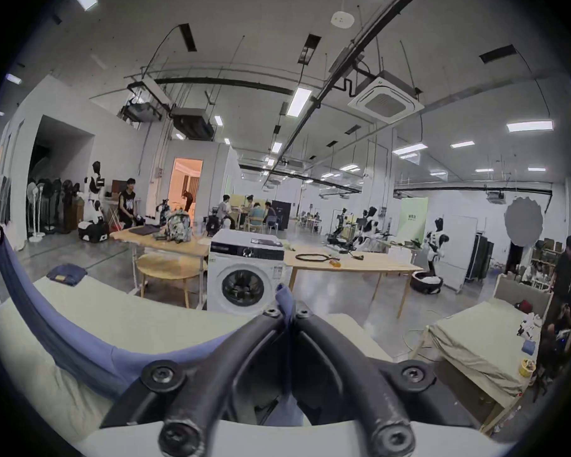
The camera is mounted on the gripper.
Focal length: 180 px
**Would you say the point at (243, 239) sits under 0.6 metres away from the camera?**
nope

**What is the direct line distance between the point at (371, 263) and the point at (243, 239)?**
1.34 metres

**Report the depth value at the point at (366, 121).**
Approximately 5.73 metres.

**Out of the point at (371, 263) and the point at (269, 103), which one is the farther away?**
The point at (269, 103) is further.

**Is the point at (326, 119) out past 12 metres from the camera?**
nope

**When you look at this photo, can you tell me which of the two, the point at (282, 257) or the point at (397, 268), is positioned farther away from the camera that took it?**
The point at (397, 268) is the farther one.

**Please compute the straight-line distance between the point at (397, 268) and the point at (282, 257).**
Looks like 1.30 metres.

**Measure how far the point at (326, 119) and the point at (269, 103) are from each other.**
Roughly 2.44 metres in a straight line.

